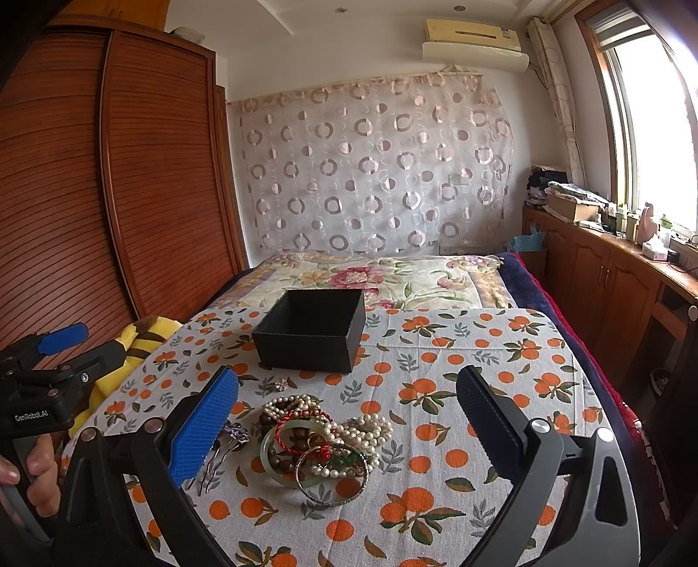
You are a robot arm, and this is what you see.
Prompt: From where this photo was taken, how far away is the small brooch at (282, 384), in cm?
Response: 31.0 centimeters

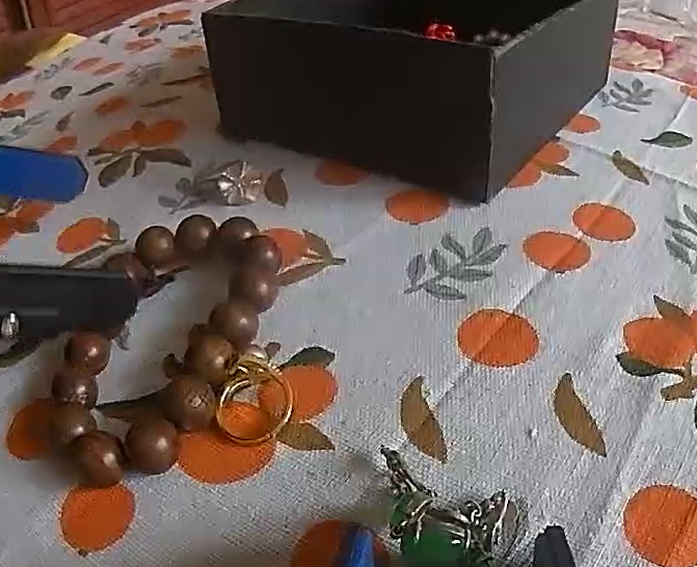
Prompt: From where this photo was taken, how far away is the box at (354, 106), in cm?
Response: 21.8 centimeters

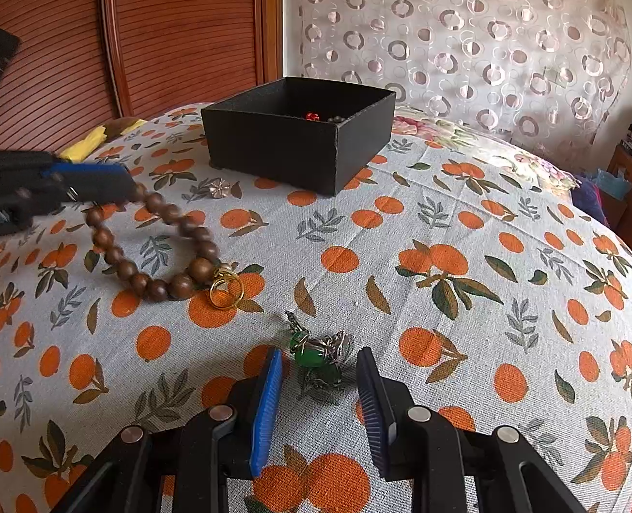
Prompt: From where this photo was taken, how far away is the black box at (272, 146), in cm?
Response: 20.7 centimeters

